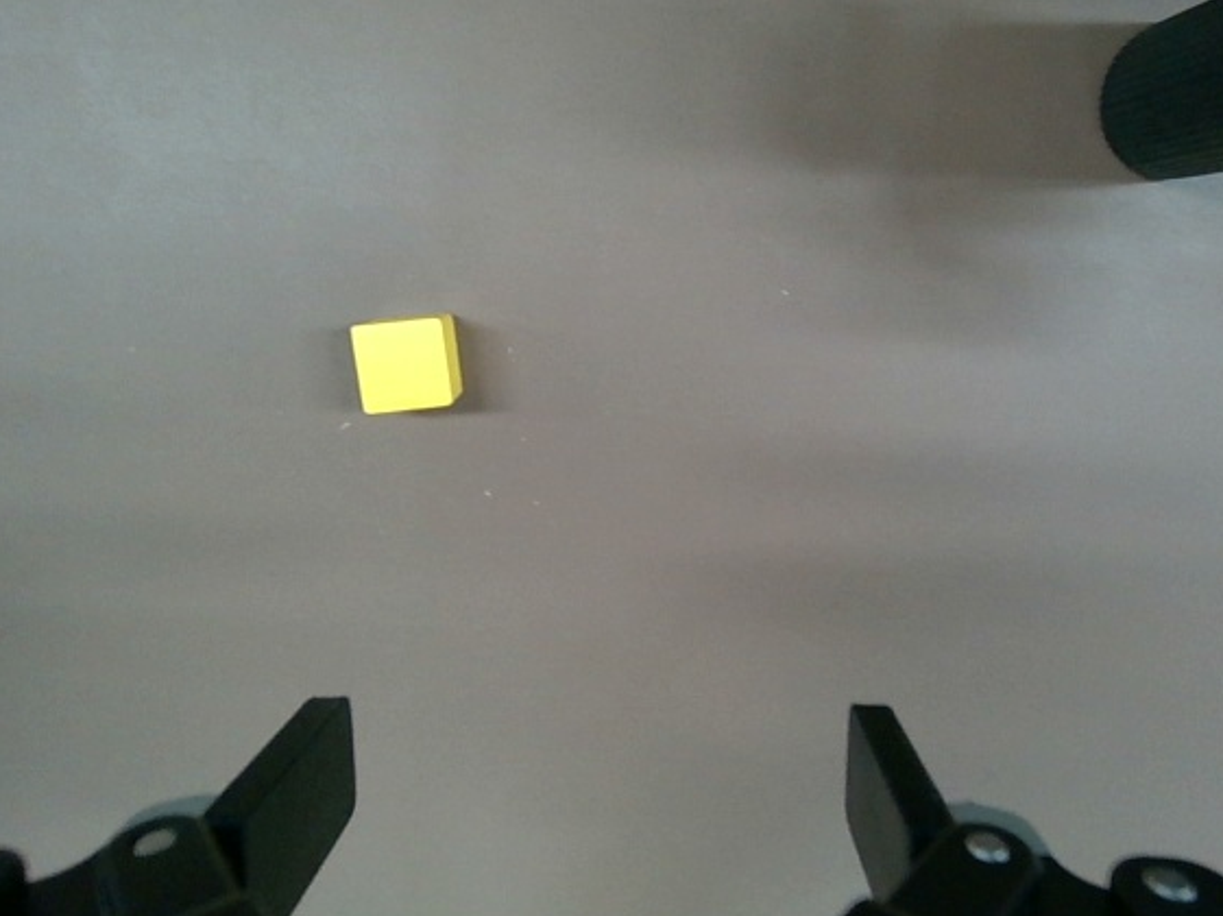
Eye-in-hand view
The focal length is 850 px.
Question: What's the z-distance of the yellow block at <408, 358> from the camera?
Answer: It's about 18.2 in away.

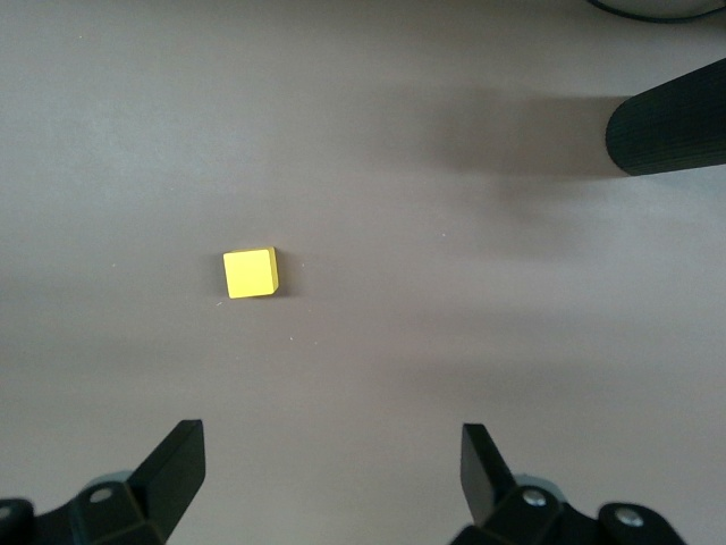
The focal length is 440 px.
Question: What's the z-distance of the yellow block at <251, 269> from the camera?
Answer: It's about 18.7 in away.

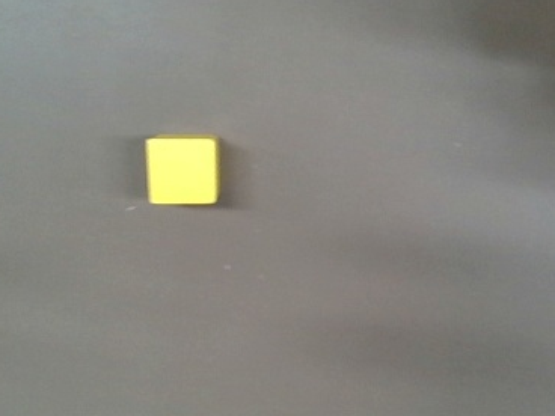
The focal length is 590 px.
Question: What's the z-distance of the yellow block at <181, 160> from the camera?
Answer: It's about 17.2 in away.

